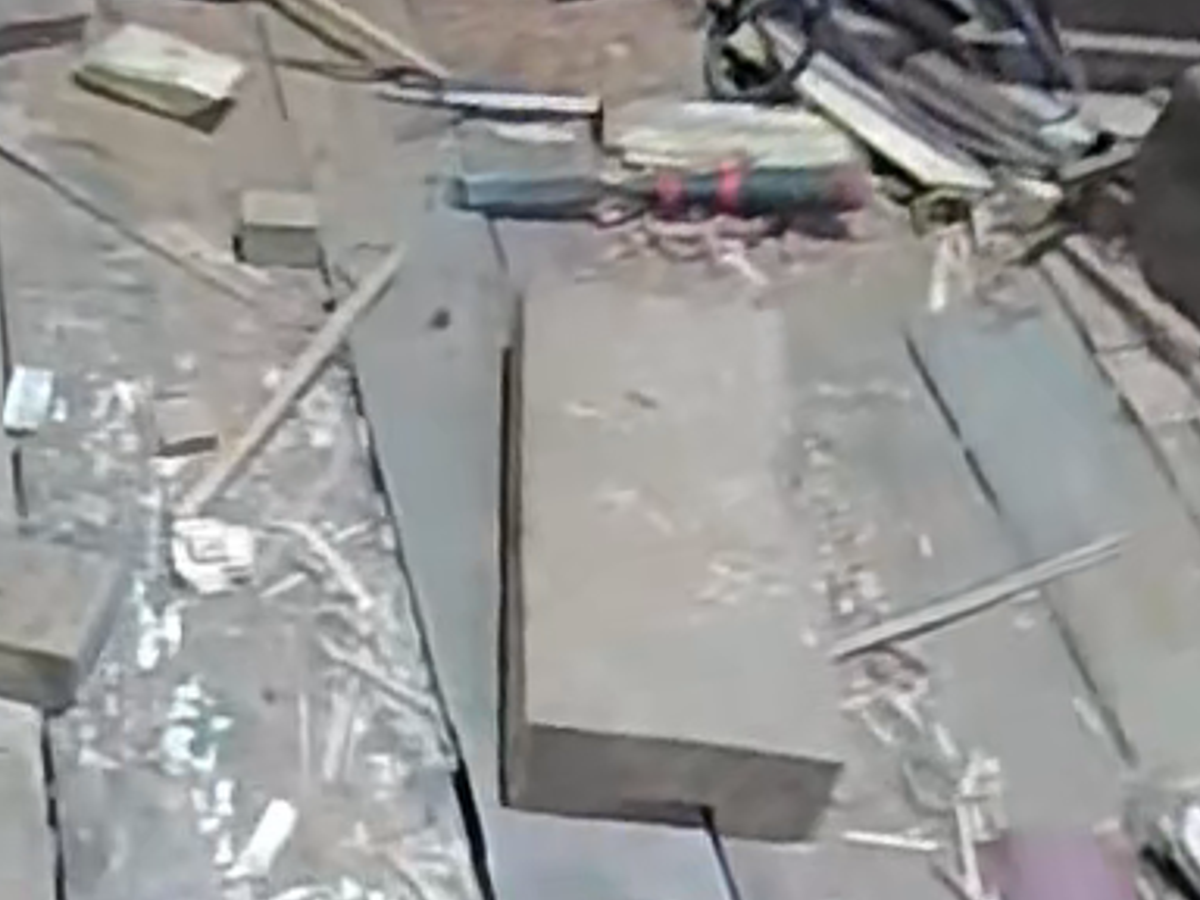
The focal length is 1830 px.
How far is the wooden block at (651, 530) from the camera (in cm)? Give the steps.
Opposite edges: (671, 296), (671, 826)
Physical size: about 25.6 cm
Size in the image = 826 - 296 = 530 px
Depth = focal length * physical size / size in the image = 1830 * 25.6 / 530 = 88.4 cm
